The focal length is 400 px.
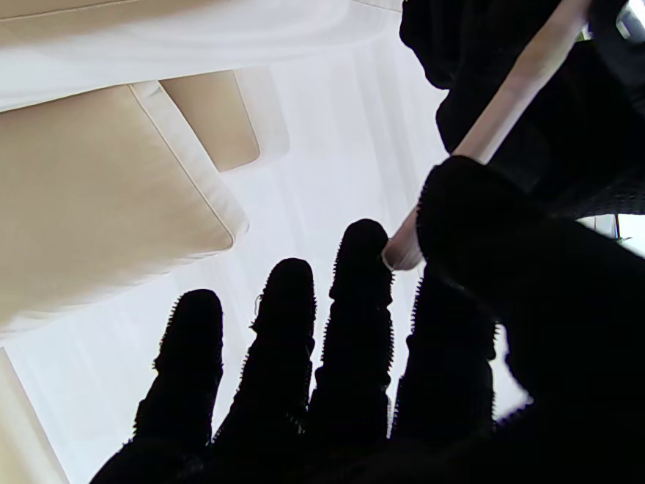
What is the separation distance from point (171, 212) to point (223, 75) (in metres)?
0.18

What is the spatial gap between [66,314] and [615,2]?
1.667ft

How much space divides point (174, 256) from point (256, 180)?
14.0 cm

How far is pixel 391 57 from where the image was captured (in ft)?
2.08

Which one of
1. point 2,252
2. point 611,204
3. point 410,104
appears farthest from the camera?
point 410,104

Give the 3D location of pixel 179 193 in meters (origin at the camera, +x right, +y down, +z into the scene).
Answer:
(-0.170, -0.058, 0.487)

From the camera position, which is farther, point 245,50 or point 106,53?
point 245,50

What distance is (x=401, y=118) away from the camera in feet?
2.12

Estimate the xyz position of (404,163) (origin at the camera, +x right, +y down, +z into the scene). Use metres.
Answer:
(0.136, -0.129, 0.652)

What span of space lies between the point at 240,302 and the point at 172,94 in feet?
0.88

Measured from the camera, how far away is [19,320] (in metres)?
0.42

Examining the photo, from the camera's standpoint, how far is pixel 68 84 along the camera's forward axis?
42.2 cm

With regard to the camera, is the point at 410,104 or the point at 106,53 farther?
the point at 410,104

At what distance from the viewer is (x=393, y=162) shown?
642 mm

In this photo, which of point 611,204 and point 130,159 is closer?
point 611,204

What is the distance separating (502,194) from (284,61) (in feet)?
1.75

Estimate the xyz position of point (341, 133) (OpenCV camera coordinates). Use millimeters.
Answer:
(28, -162, 591)

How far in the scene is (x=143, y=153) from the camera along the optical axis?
0.47m

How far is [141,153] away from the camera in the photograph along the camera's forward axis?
0.47 meters

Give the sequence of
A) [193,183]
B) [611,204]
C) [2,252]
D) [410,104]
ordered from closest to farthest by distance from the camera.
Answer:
[611,204] < [2,252] < [193,183] < [410,104]

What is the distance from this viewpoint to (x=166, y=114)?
0.47 metres

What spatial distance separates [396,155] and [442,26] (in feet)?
1.63

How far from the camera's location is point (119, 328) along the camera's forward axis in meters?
0.47
